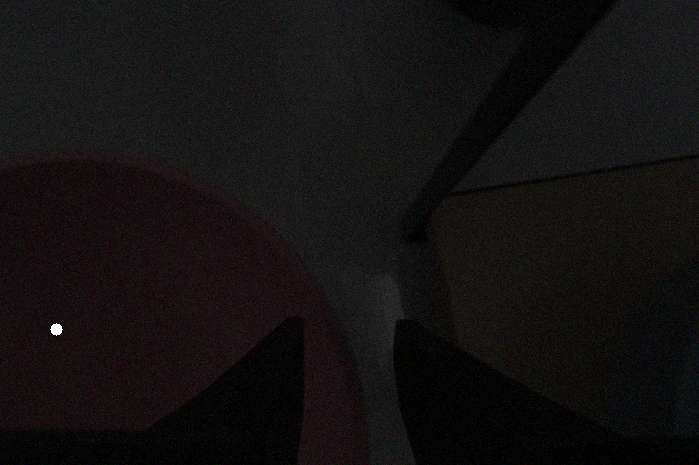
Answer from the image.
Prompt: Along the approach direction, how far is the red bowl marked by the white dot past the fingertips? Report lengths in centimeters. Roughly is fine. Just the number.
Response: 7

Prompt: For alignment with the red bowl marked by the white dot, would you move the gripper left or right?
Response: left

